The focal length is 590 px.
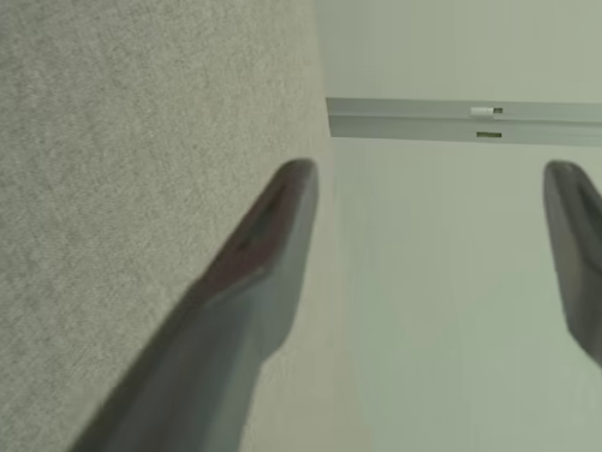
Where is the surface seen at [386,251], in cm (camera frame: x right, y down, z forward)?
(12.9, 3.9, 88.5)

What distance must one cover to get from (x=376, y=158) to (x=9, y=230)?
0.65 m

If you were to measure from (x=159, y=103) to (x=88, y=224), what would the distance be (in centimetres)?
5.0

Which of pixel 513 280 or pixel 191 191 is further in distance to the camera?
pixel 513 280

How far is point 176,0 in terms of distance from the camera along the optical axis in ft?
0.70

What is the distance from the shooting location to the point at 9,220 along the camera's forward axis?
15.8 cm

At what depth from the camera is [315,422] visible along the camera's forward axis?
16.57 inches

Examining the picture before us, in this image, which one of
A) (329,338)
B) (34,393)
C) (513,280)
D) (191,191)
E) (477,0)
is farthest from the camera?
(513,280)

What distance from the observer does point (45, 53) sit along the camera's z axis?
161 millimetres

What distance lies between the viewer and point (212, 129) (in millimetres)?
246

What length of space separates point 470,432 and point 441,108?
707 mm

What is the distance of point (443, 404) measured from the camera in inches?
42.88

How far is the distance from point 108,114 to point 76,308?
0.186ft

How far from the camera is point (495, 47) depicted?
2.020ft

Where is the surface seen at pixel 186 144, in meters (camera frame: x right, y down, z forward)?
(-0.042, -0.031, 0.228)

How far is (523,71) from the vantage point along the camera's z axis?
625mm

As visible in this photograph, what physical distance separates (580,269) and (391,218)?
75.9 cm

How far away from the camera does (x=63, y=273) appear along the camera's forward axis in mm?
177

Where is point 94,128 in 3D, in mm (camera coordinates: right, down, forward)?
(-59, -29, 182)

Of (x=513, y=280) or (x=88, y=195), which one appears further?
(x=513, y=280)

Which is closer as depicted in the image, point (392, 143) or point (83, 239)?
point (83, 239)

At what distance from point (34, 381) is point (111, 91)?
0.08 metres

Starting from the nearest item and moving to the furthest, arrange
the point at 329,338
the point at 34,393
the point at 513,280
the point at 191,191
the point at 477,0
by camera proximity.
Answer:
the point at 34,393 → the point at 191,191 → the point at 329,338 → the point at 477,0 → the point at 513,280
